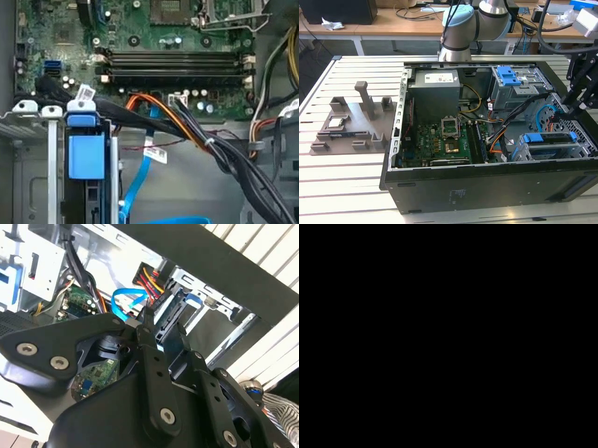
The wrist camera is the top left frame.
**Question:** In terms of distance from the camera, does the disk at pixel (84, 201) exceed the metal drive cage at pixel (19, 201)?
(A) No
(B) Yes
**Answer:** A

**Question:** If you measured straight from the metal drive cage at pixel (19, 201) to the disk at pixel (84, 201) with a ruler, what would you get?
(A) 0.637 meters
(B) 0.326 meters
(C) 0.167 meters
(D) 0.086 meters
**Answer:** C

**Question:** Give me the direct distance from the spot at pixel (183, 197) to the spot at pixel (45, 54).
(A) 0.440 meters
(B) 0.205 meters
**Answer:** B

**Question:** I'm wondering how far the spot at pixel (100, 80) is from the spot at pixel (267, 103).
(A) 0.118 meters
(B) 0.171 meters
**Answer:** B

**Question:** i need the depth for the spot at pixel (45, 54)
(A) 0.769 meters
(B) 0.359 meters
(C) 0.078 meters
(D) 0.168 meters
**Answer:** B

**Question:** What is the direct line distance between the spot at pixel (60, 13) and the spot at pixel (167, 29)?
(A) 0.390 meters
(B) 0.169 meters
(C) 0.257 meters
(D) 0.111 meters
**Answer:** D

